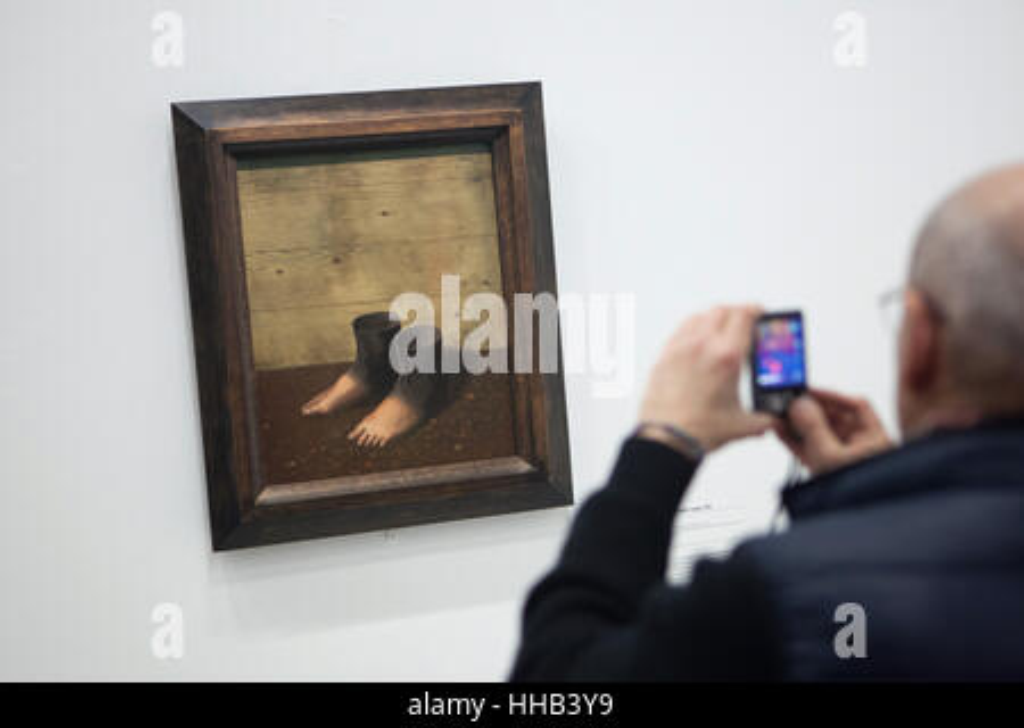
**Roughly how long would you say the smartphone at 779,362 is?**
0.12 m.

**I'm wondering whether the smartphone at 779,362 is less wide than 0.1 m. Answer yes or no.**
Yes.

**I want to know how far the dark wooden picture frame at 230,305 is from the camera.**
2.29 m.

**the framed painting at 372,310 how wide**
0.70 m.

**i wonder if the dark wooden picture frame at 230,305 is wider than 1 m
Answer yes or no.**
No.

